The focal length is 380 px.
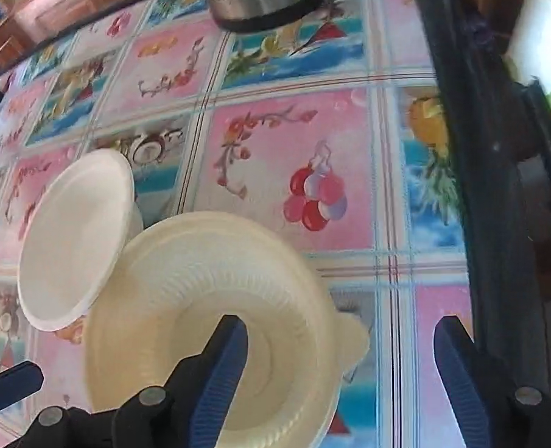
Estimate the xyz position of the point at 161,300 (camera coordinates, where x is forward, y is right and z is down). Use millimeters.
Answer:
(219, -70, 46)

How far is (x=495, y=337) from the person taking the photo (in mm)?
162

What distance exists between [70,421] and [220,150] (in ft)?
0.737

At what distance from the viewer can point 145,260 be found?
200 millimetres

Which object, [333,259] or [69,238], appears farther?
[69,238]

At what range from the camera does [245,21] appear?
31.6cm

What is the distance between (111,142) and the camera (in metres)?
0.323

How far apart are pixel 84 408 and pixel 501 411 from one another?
263 mm

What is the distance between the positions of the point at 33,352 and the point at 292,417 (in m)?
0.230

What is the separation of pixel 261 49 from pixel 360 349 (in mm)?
264

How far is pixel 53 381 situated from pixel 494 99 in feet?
1.277

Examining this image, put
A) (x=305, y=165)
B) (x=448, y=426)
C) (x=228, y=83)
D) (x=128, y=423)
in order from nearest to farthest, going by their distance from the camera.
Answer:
(x=128, y=423) → (x=448, y=426) → (x=305, y=165) → (x=228, y=83)

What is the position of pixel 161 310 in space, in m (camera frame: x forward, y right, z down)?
(0.221, -0.072, 0.052)

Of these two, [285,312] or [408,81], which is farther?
[408,81]

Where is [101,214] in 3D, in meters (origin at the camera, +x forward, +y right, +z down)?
(0.270, -0.136, -0.007)

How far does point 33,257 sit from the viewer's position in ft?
0.806

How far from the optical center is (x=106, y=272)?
19.4 centimetres

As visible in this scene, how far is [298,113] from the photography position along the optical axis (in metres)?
0.264

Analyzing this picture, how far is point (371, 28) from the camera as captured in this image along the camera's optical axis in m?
0.285

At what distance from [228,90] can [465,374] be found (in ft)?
0.918

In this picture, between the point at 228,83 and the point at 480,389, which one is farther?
the point at 228,83

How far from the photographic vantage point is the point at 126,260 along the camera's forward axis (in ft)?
0.652

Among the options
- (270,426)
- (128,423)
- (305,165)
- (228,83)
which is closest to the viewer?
(128,423)
